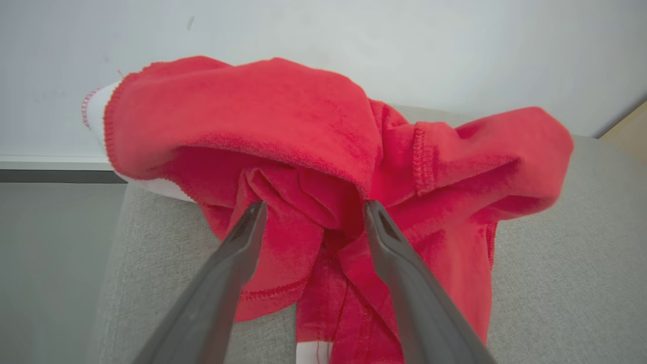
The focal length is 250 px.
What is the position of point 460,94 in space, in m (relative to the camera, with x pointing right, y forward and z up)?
(0.269, 0.478, 0.214)

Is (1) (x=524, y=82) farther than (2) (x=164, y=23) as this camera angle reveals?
Yes

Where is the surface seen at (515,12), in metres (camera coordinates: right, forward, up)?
(0.305, 0.368, 0.302)

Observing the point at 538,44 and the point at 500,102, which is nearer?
the point at 538,44

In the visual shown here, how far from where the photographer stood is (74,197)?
0.439m

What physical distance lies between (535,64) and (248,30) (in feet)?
1.715

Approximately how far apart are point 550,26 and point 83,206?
0.894 meters

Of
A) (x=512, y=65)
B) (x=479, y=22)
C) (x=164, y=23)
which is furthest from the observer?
(x=512, y=65)

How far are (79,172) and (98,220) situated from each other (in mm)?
127

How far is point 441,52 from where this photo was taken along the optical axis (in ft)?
1.333

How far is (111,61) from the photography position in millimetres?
335

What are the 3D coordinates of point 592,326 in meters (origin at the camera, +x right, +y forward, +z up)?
(0.198, 0.167, -0.092)

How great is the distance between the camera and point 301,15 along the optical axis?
33.3 cm

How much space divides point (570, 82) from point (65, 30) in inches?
34.98

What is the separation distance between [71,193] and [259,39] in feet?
1.491

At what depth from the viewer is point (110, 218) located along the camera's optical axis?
17.27 inches

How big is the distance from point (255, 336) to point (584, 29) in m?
0.686

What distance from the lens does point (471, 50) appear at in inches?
16.15

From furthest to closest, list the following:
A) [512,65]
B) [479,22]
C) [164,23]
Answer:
[512,65] → [479,22] → [164,23]

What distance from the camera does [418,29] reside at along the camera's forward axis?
371mm

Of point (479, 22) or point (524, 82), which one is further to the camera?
point (524, 82)

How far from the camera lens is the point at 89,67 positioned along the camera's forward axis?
335 mm

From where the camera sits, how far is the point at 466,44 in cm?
40.1
